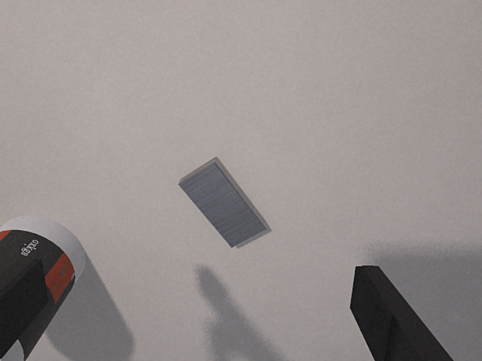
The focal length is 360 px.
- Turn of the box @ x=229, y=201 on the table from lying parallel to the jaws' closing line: 54 deg
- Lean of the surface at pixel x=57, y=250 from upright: 1 deg
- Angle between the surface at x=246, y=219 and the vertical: 90 deg
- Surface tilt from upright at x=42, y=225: 0 deg
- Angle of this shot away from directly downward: 27 deg
